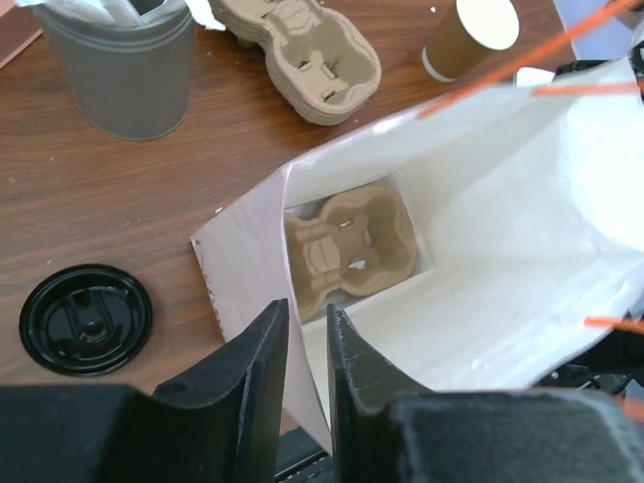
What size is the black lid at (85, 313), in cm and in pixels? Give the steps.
Real size: about 8.7 cm
Edges: (85, 265), (85, 375)
Size in the image = 375 - 265 = 110 px
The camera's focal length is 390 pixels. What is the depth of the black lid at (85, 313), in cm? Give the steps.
Depth = focal length * real size / size in the image = 390 * 8.7 / 110 = 30.8 cm
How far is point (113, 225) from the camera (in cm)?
35.4
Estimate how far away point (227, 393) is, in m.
0.068
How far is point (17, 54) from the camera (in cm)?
35.2
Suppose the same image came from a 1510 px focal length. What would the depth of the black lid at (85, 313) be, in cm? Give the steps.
Depth = focal length * real size / size in the image = 1510 * 8.7 / 110 = 119.4 cm
